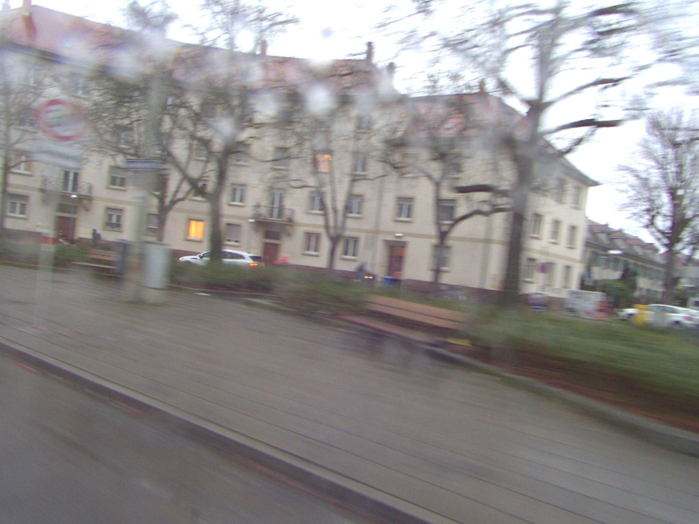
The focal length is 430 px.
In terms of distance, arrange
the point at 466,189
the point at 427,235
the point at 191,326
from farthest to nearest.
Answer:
the point at 427,235
the point at 466,189
the point at 191,326

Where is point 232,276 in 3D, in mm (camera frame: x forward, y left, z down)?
(13099, 3549, 417)

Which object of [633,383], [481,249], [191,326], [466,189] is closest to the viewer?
[633,383]

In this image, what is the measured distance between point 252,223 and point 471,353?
25786mm

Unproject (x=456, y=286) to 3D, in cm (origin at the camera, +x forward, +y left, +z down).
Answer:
(2833, -706, 157)

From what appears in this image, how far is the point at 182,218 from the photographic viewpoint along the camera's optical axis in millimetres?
33466

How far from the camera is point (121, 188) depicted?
33.0 m

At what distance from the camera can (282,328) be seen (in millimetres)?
8271

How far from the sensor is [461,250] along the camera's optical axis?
93.0 ft

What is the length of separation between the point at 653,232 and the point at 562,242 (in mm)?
12872

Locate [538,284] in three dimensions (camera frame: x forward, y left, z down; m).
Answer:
(30.76, -13.46, 1.57)

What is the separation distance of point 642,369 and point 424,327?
3601 millimetres

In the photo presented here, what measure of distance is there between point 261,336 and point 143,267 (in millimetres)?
3883

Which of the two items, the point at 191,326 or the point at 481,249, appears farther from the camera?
the point at 481,249

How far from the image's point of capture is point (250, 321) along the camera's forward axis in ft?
28.3

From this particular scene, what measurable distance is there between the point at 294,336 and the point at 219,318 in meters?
1.87

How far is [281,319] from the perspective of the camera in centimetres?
917

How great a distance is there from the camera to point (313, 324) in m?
8.99

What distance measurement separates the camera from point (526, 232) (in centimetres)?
1143

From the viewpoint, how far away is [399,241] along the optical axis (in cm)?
3036

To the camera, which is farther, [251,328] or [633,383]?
[251,328]

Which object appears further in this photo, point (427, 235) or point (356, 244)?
point (356, 244)

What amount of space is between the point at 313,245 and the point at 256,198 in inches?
223
